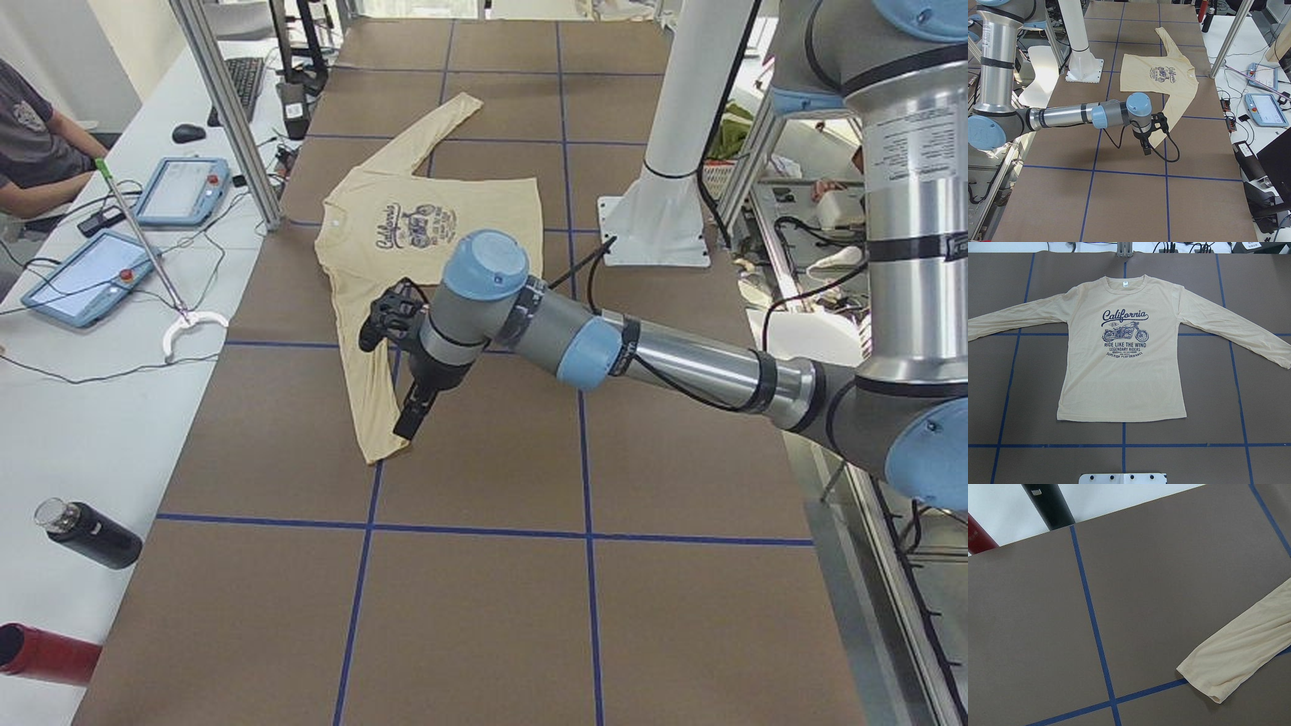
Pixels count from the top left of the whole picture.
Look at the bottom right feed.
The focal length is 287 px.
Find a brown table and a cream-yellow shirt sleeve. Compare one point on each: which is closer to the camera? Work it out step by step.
Brown table: at (1020, 638), depth: about 53.7 cm
Cream-yellow shirt sleeve: at (1260, 638), depth: about 48.3 cm
Compare the depths: 48.3 < 53.7
Answer: cream-yellow shirt sleeve
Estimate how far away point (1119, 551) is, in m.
0.572
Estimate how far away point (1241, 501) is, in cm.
57.6
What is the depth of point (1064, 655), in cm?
51.7
